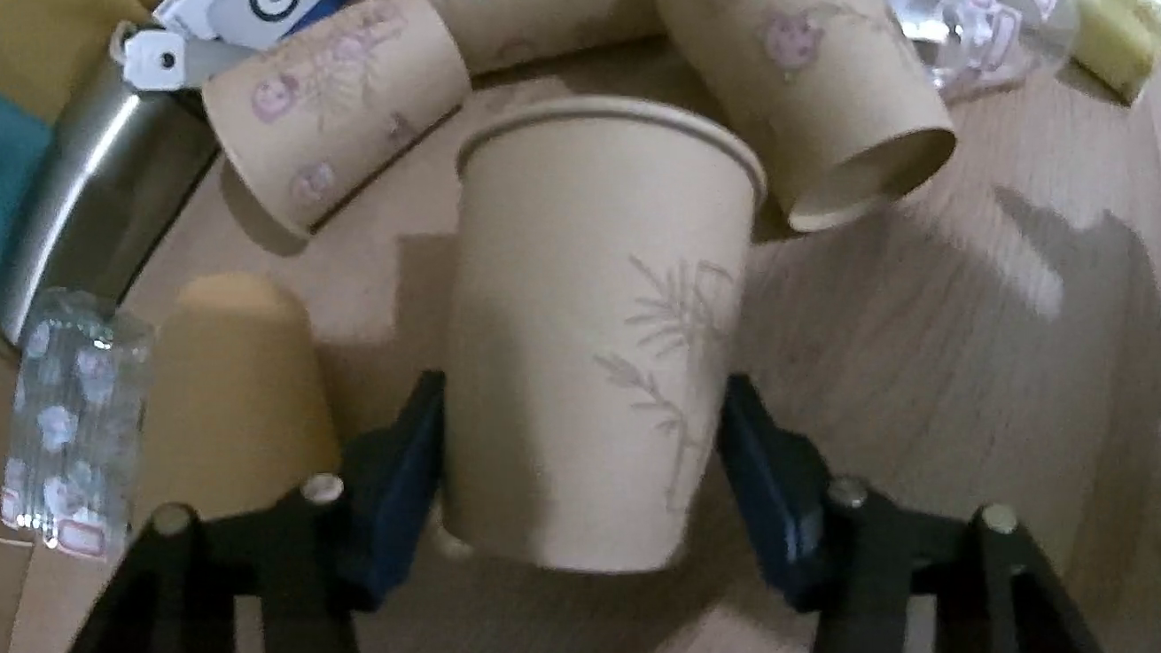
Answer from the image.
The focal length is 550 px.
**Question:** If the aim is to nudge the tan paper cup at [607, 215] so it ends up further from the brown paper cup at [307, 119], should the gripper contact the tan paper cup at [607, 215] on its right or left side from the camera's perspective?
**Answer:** Left.

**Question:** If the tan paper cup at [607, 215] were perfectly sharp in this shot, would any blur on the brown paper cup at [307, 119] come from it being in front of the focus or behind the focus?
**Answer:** Behind the focus.

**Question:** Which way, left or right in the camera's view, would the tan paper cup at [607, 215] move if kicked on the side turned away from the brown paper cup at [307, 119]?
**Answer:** Left.

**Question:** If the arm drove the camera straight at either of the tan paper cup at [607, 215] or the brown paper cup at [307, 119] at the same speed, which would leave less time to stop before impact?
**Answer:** The tan paper cup.

